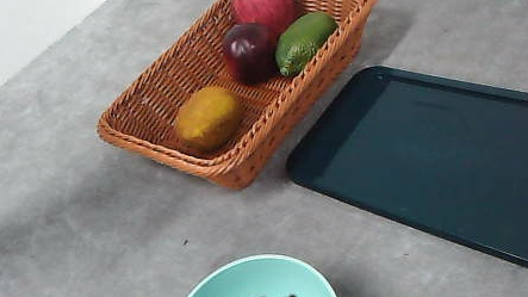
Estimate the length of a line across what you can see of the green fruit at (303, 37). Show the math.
True size ≈ 7.5 cm
Opposite edges: (277, 69), (324, 13)
Apparent size = sqrt((324 - 277)^2 + (69 - 13)^2) = 73 px
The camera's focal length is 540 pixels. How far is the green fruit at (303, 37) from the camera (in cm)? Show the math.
Depth = focal length * true size / apparent size = 540 * 7.5 / 73 = 55.5 cm
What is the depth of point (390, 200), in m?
0.443
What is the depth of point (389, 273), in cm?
40.5
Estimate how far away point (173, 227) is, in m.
0.503
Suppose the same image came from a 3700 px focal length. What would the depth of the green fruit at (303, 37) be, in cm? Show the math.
Depth = focal length * true size / apparent size = 3700 * 7.5 / 73 = 380.1 cm
